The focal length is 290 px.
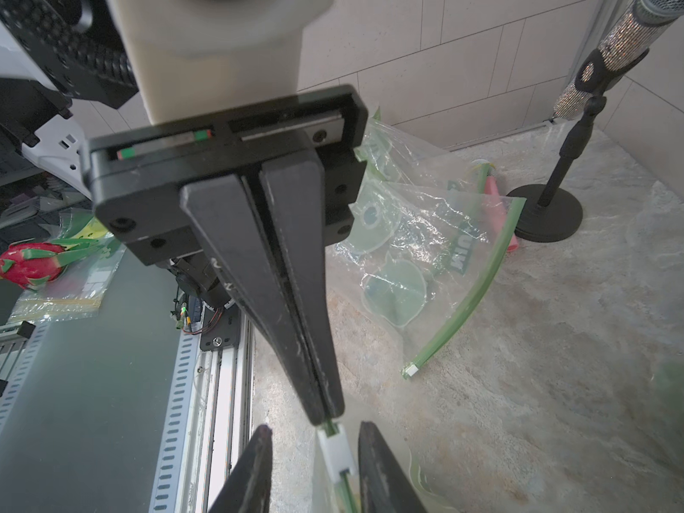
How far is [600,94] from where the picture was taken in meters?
0.392

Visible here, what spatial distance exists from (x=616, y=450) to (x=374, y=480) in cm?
43.0

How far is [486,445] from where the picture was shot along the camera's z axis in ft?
1.174

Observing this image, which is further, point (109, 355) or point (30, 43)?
point (109, 355)

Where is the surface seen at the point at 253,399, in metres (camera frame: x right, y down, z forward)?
(-0.141, 0.210, 0.429)

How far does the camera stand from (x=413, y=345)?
44.1 centimetres

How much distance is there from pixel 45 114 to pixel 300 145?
1.274 feet

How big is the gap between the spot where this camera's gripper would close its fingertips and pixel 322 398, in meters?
0.012

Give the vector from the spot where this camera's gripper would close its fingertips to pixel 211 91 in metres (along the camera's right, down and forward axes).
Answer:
(-0.035, -0.107, 0.003)

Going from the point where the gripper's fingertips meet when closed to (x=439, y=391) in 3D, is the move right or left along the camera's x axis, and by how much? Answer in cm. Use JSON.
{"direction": "right", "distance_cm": 13.9}

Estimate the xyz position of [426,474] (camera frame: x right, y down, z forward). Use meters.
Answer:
(0.101, 0.247, 0.348)

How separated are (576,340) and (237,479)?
491 millimetres

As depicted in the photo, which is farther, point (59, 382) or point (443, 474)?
point (59, 382)

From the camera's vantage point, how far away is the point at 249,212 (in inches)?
3.72

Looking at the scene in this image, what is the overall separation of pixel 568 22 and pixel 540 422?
0.669 metres

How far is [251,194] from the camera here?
9.6cm

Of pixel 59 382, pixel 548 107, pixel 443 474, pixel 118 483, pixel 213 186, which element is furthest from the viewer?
pixel 548 107

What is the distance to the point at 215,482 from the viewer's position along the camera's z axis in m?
0.368

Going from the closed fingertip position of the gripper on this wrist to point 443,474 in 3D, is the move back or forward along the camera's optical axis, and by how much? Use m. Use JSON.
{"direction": "forward", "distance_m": 0.255}

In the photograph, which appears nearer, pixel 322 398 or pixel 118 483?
pixel 322 398

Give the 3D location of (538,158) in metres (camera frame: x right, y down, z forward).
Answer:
(0.382, -0.176, 0.619)

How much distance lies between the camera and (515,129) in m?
0.753

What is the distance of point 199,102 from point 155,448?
50.7cm

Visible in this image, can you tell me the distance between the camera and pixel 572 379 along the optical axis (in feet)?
1.275

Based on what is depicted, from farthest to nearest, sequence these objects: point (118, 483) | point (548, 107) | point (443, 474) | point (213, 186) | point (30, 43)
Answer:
point (548, 107), point (118, 483), point (443, 474), point (30, 43), point (213, 186)

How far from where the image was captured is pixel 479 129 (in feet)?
2.441

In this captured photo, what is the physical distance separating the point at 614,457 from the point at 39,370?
0.932 metres
